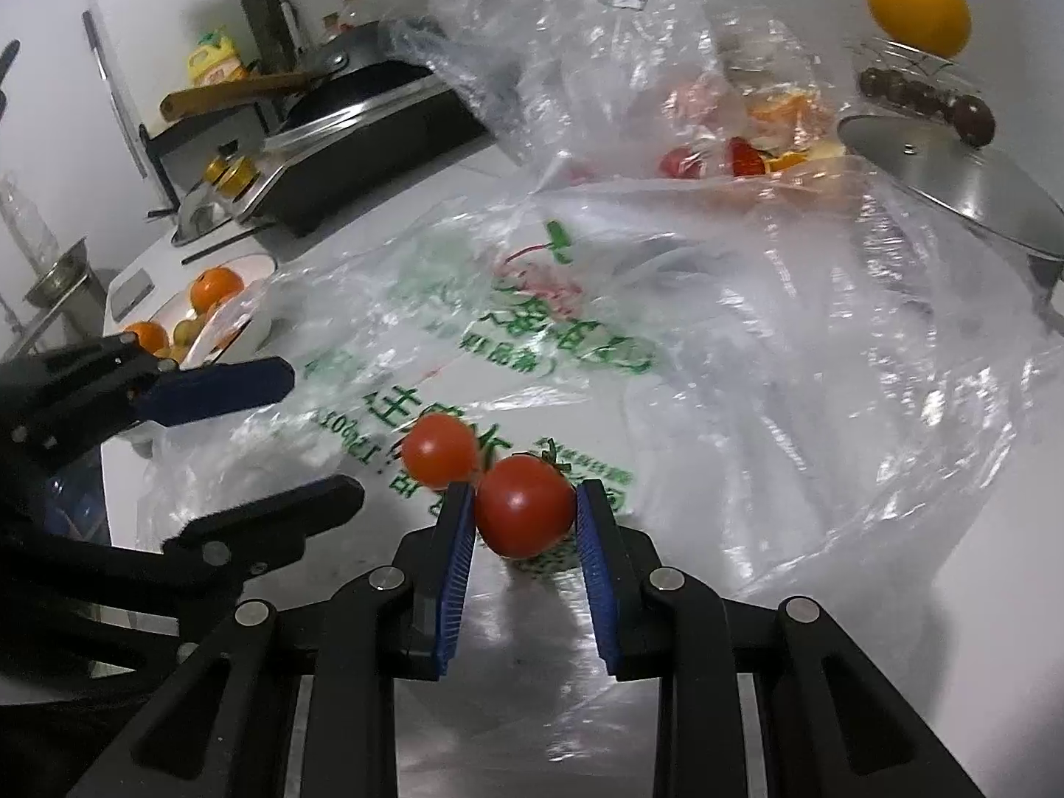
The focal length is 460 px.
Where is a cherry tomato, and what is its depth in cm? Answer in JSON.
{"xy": [438, 451], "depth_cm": 15.2}
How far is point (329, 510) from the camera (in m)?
0.116
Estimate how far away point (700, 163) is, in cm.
24.0
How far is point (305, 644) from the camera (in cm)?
6.2
